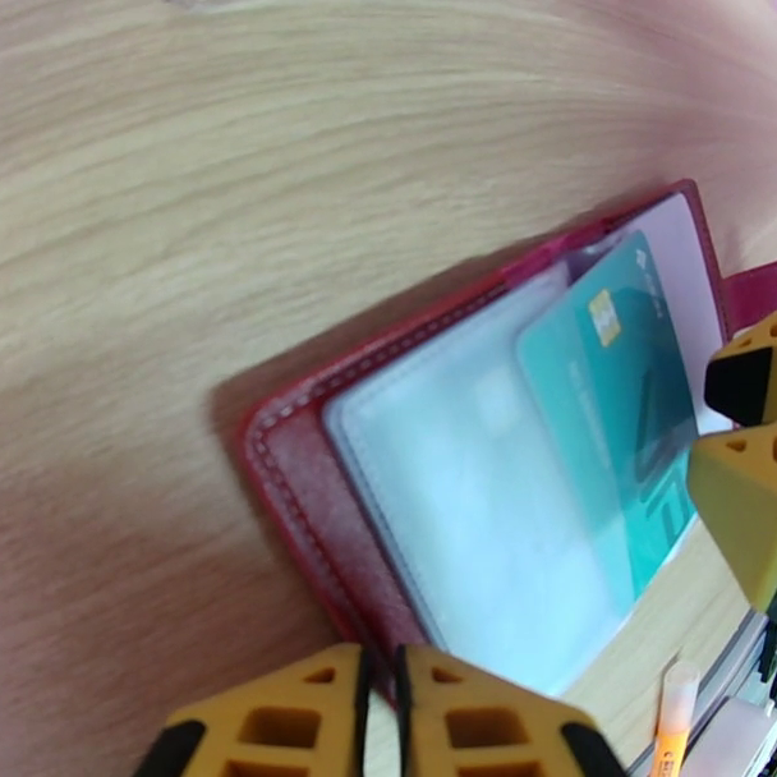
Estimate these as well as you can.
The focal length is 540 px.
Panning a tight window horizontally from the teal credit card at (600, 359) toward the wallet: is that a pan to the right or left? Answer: Left
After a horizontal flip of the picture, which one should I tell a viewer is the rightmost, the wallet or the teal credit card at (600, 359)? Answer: The wallet
